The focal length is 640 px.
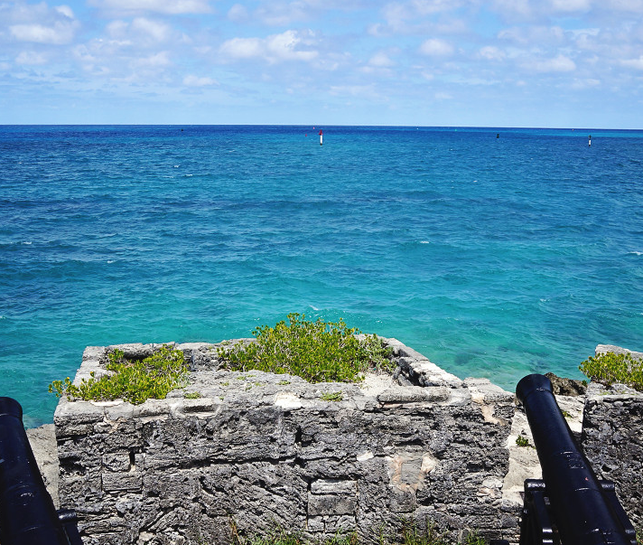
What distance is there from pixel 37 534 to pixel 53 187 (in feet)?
175

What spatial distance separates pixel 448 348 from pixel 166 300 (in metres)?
10.2

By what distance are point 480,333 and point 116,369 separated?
15.4 meters

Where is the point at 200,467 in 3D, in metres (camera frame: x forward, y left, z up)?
(5.66, 1.07, -1.74)

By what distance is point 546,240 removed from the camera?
34.2 m

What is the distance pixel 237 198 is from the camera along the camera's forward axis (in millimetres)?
48069

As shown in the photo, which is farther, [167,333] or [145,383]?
[167,333]

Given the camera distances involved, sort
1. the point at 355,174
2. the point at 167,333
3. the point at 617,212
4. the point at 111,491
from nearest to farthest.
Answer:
the point at 111,491 < the point at 167,333 < the point at 617,212 < the point at 355,174

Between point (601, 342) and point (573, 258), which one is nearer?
point (601, 342)

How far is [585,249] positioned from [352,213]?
1449cm

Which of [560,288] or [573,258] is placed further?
[573,258]

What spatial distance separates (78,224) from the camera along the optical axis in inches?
1434

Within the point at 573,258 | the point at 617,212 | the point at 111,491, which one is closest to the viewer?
the point at 111,491

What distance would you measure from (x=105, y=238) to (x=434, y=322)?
19.3 metres

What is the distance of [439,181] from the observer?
62.8 metres

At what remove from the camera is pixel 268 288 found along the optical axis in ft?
80.2

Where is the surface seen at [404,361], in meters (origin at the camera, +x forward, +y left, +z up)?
(7.11, -0.90, -0.98)

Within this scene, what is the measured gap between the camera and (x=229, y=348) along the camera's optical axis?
7.05 meters

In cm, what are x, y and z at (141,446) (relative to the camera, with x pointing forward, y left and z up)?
(548, 156, -151)

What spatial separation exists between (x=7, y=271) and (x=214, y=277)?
838cm

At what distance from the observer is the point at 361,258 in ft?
96.1

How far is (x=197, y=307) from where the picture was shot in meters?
22.1

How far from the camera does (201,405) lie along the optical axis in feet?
18.2
